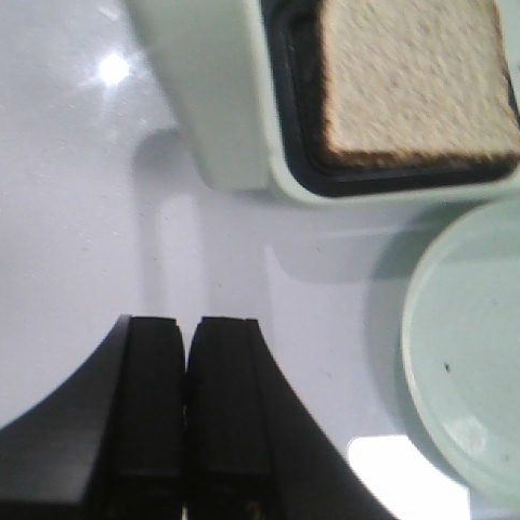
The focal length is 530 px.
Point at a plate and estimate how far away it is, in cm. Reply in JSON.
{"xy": [468, 313], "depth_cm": 34.2}
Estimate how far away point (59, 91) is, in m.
0.373
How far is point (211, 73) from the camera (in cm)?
16.5
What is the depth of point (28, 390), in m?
0.334
